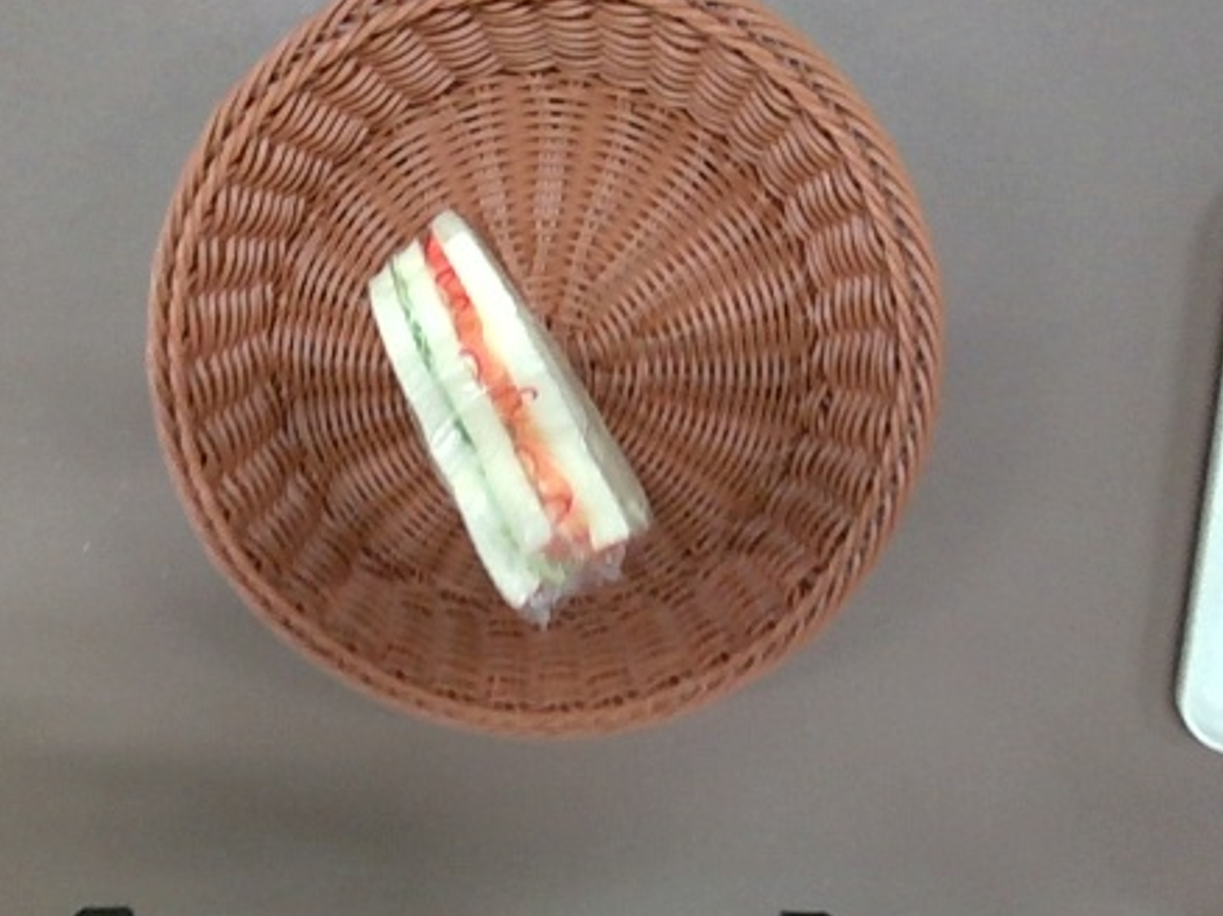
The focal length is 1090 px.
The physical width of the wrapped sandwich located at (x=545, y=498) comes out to 6 cm.
